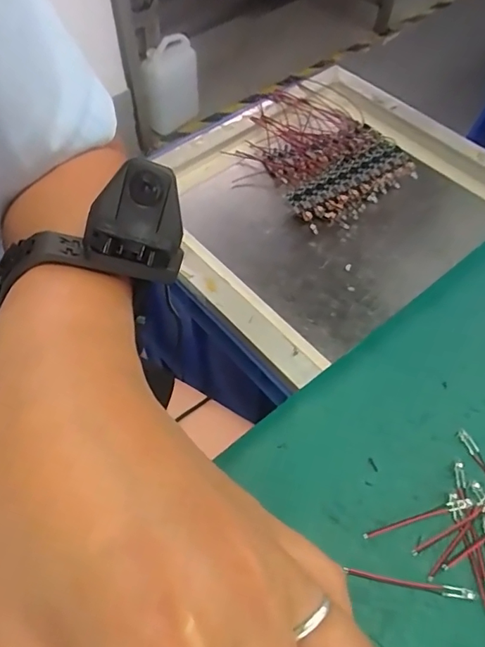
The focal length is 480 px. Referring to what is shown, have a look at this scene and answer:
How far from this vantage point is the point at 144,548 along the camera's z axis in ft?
0.31

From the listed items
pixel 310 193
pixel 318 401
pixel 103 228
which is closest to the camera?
pixel 103 228

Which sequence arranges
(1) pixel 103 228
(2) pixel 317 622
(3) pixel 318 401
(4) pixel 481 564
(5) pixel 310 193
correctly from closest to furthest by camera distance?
(2) pixel 317 622 < (1) pixel 103 228 < (4) pixel 481 564 < (3) pixel 318 401 < (5) pixel 310 193

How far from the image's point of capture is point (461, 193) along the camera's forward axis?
604 millimetres

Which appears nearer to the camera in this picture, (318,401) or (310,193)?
(318,401)

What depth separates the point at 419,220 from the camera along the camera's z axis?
1.904 ft

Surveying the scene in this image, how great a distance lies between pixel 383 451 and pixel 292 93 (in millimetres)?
601

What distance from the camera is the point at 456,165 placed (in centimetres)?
62.4

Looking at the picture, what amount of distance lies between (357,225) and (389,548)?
0.44m

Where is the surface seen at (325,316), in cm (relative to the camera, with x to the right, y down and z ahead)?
(8.6, -0.6, 50.3)

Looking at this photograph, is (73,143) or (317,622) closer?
(317,622)

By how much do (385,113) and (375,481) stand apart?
0.59 m

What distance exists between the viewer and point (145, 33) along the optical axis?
4.131 feet

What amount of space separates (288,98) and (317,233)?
0.788 ft

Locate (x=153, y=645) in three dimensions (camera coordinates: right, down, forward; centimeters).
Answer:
(-1.6, 5.9, 8.4)

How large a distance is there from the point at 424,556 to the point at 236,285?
350 millimetres

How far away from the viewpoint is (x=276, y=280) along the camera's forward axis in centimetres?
52.8

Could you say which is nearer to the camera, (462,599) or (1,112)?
(462,599)

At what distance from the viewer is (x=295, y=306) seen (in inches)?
19.84

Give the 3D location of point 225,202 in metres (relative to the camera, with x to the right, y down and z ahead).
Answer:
(-0.022, -0.150, 0.600)

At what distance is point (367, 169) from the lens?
591mm

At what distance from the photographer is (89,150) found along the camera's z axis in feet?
0.84

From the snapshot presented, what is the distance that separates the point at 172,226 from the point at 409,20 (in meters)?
2.07
